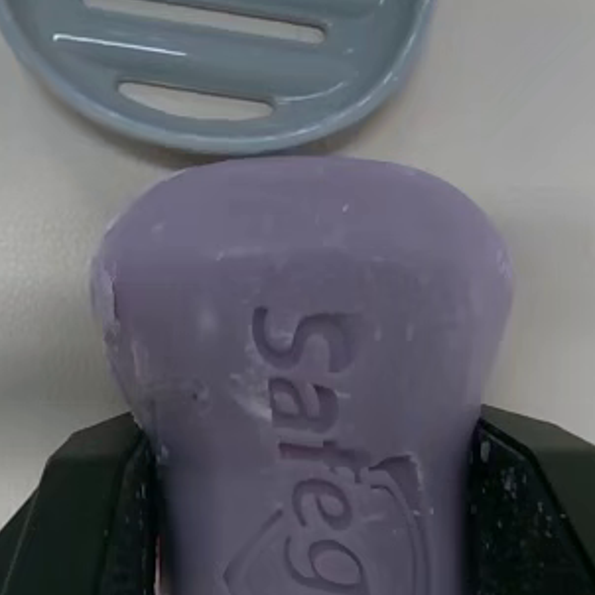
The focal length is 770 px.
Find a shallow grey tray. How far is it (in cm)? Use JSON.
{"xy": [278, 6], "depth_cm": 9.6}
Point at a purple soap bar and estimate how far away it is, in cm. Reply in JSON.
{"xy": [300, 312], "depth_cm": 7.8}
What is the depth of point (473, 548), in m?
0.088
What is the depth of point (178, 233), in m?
0.083
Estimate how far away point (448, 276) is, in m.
0.080
